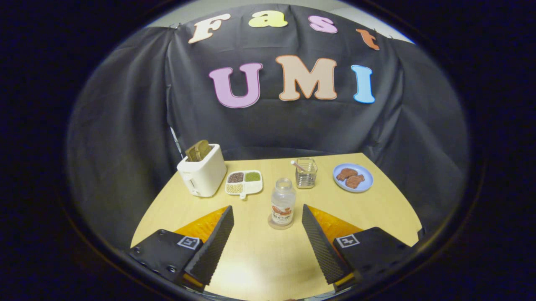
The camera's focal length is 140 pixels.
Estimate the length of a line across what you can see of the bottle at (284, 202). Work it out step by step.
Real span: about 5.7 cm
Endpoints: (270, 200), (294, 204)
Apparent span = sqrt((294 - 270)^2 + (204 - 200)^2) = 24 px
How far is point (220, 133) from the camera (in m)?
0.78
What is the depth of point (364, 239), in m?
0.06
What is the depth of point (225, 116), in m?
0.72
